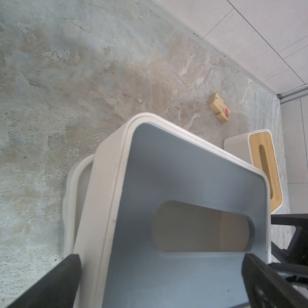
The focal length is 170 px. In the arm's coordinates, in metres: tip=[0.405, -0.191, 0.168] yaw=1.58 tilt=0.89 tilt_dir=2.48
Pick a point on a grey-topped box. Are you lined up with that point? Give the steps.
Grey-topped box: pixel (190, 191)
Where the gripper would land, going straight down: (89, 224)
Error right in the image ≈ 0.027 m
Error up in the image ≈ 0.035 m
Image right, in the arm's axes = (cos(yaw), sin(yaw)) = (cos(1.58), sin(1.58)) = (-0.009, 1.000)
Image up, in the arm's axes = (-sin(yaw), cos(yaw)) = (-1.000, -0.009)
Move = error right * image right + error up * image up = 0.027 * (-0.009, 1.000) + 0.035 * (-1.000, -0.009) = (-0.035, 0.027) m
New position = tip + move = (0.405, -0.191) + (-0.035, 0.027) = (0.370, -0.164) m
Distance to move = sqrt((-0.035)^2 + 0.027^2) = 0.044 m
Lined up (within 0.02 m)? 0.044 >= 0.02, so no
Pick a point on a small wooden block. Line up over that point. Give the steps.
Small wooden block: pixel (219, 107)
Where the gripper would land, going straight down: (89, 224)
Error right in the image ≈ 0.254 m
Error up in the image ≈ 0.214 m
Image right, in the arm's axes = (cos(yaw), sin(yaw)) = (cos(1.58), sin(1.58)) = (-0.009, 1.000)
Image up, in the arm's axes = (-sin(yaw), cos(yaw)) = (-1.000, -0.009)
Move = error right * image right + error up * image up = 0.254 * (-0.009, 1.000) + 0.214 * (-1.000, -0.009) = (-0.216, 0.252) m
New position = tip + move = (0.405, -0.191) + (-0.216, 0.252) = (0.189, 0.061) m
Distance to move = sqrt((-0.216)^2 + 0.252^2) = 0.332 m
Lined up to begin with (within 0.02 m)? 0.332 >= 0.02, so no
